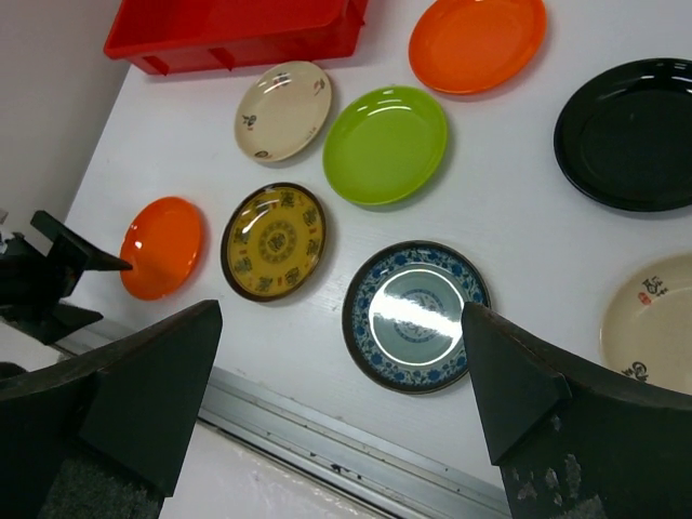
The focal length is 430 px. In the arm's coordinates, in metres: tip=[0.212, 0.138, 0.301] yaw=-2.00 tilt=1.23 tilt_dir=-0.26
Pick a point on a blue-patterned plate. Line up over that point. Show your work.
Blue-patterned plate: at (407, 296)
Spot straight below the gripper: (480, 365)
Gap right in the image ≈ -0.067 m
Gap up in the image ≈ 0.070 m
Image right, in the arm's axes = (cos(yaw), sin(yaw)) = (cos(-2.00), sin(-2.00)) = (-0.416, -0.909)
Image up, in the arm's axes = (-sin(yaw), cos(yaw)) = (0.909, -0.416)
Move = gap right × image right + gap up × image up = -0.067 × (-0.416, -0.909) + 0.070 × (0.909, -0.416) = (0.092, 0.032) m
New position = tip + move = (0.212, 0.138) + (0.092, 0.032) = (0.304, 0.170) m
Length of the move = √(0.092² + 0.032²) = 0.097 m
Already lined up (within 0.02 m)? 0.097 ≥ 0.02, so no
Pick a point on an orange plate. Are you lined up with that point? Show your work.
Orange plate: at (469, 45)
Spot straight below the gripper: (480, 365)
Gap right in the image ≈ 0.022 m (measured in the arm's xy plane; from this camera angle, the point appears left of the landing spot)
Gap up in the image ≈ 0.351 m
Image right, in the arm's axes = (cos(yaw), sin(yaw)) = (cos(-2.00), sin(-2.00)) = (-0.416, -0.909)
Image up, in the arm's axes = (-sin(yaw), cos(yaw)) = (0.909, -0.416)
Move = gap right × image right + gap up × image up = 0.022 × (-0.416, -0.909) + 0.351 × (0.909, -0.416) = (0.310, -0.166) m
New position = tip + move = (0.212, 0.138) + (0.310, -0.166) = (0.522, -0.028) m
Length of the move = √(0.310² + (-0.166)²) = 0.352 m
Lined up (within 0.02 m)? 0.352 ≥ 0.02, so no
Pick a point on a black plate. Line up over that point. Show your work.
Black plate: at (623, 130)
Spot straight below the gripper: (480, 365)
Gap right in the image ≈ 0.150 m
Gap up in the image ≈ 0.206 m
Image right, in the arm's axes = (cos(yaw), sin(yaw)) = (cos(-2.00), sin(-2.00)) = (-0.416, -0.909)
Image up, in the arm's axes = (-sin(yaw), cos(yaw)) = (0.909, -0.416)
Move = gap right × image right + gap up × image up = 0.150 × (-0.416, -0.909) + 0.206 × (0.909, -0.416) = (0.125, -0.222) m
New position = tip + move = (0.212, 0.138) + (0.125, -0.222) = (0.337, -0.084) m
Length of the move = √(0.125² + (-0.222)²) = 0.255 m
Already lined up (within 0.02 m)? 0.255 ≥ 0.02, so no
